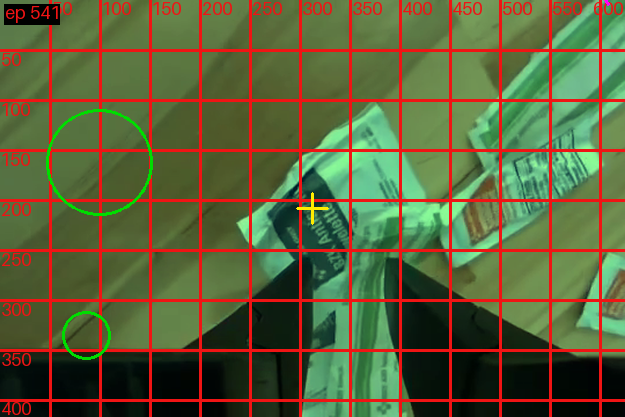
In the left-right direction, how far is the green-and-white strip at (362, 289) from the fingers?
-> 6 mm right
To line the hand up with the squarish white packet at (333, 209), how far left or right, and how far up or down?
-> 4 mm left and 19 mm up
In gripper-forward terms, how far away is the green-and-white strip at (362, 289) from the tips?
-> 6 mm
